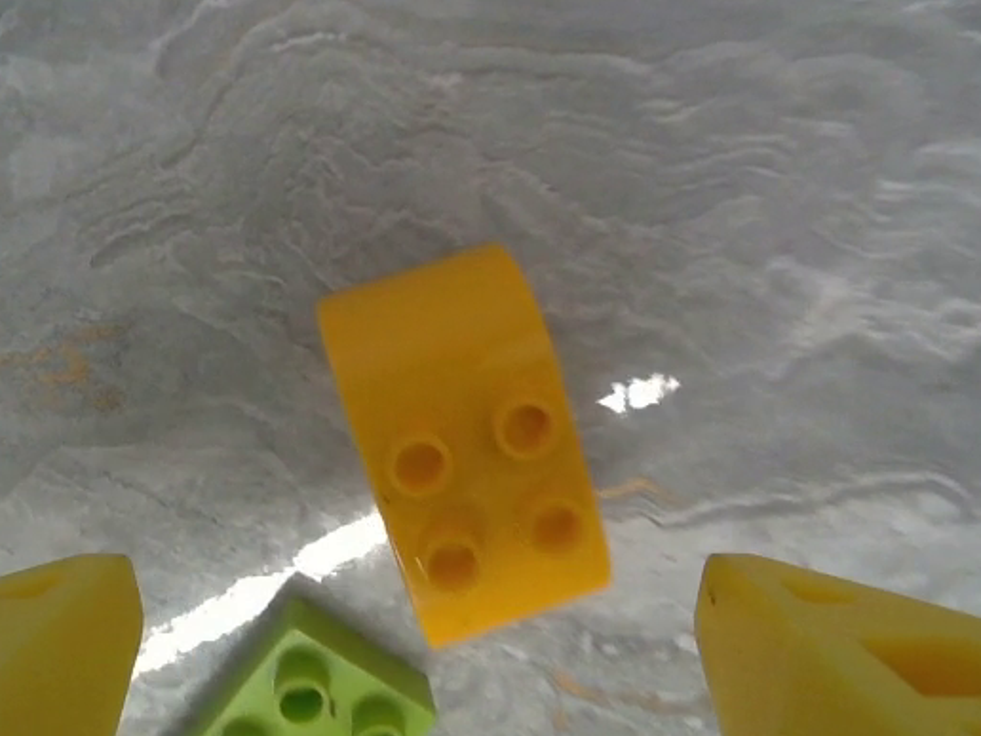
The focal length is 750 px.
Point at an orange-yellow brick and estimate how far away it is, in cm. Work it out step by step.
Position in the image: (442, 350)
Endpoints: (413, 270), (528, 615)
Span in pixels = sqrt((528 - 413)^2 + (615 - 270)^2) = 364 px
Actual span ≈ 5.7 cm
Distance from the camera = focal length * actual span / span in pixels = 750 * 5.7 / 364 = 11.7 cm
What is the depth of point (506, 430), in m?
0.109
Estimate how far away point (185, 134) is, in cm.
11.5
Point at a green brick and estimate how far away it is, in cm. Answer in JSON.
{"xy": [318, 698], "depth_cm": 12.3}
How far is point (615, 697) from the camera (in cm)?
14.2
